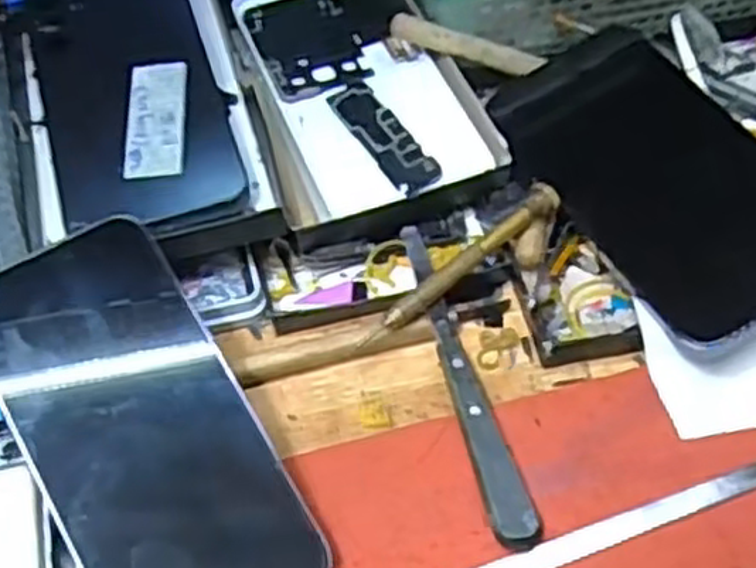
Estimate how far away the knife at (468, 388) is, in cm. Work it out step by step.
Opposite edges: (401, 231), (534, 545)
Actual size across the view ≈ 13.1 cm
Apparent size = √((534 - 401)² + (545 - 231)²) = 341 px
Focal length ≈ 950 px
Depth = focal length · actual size / apparent size = 950 · 13.1 / 341 = 36.5 cm
